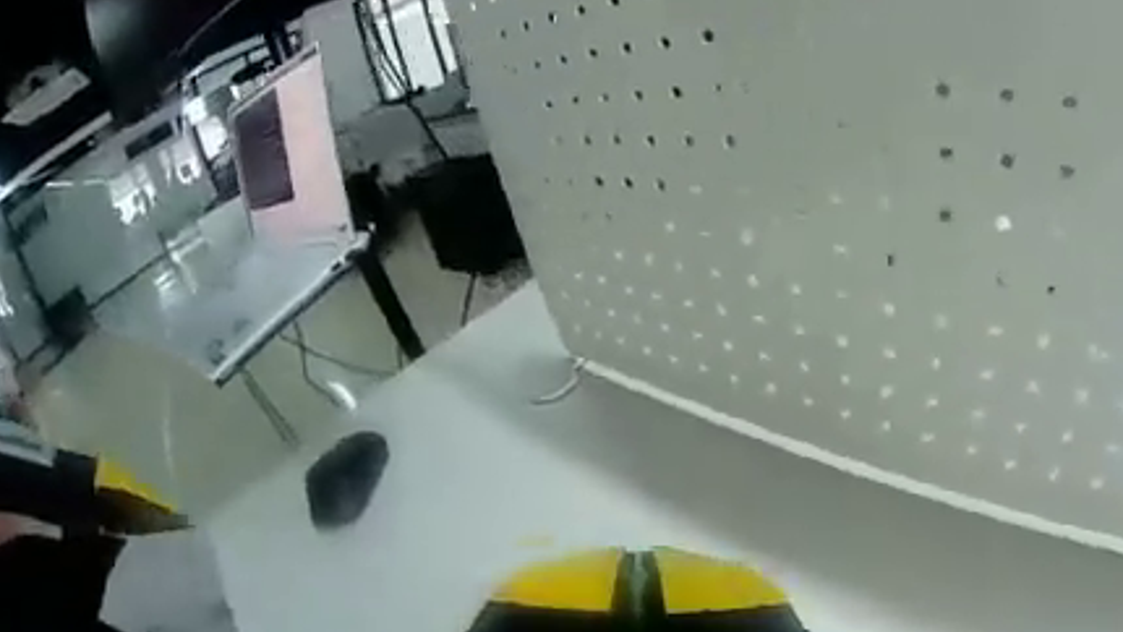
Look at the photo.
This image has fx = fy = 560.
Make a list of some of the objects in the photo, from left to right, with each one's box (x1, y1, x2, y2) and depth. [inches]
pink monitor screen: [232, 52, 353, 240], 24.1 in
black computer mouse: [306, 431, 389, 528], 15.2 in

